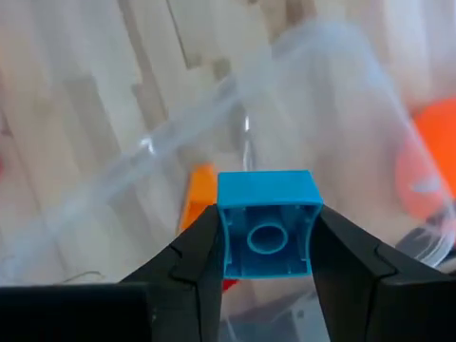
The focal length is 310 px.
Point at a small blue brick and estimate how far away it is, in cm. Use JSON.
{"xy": [269, 199], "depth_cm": 9.1}
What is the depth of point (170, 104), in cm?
31.0
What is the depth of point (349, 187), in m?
0.361
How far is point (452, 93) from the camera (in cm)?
36.2
